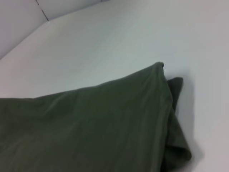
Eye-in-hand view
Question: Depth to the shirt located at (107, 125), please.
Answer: ~34.0 cm.

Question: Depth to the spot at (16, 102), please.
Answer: ~54.7 cm.

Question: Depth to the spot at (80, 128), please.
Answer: ~36.4 cm.

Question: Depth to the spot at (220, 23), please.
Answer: ~45.2 cm.

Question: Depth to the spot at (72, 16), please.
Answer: ~109.5 cm.

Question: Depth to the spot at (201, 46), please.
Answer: ~41.4 cm.

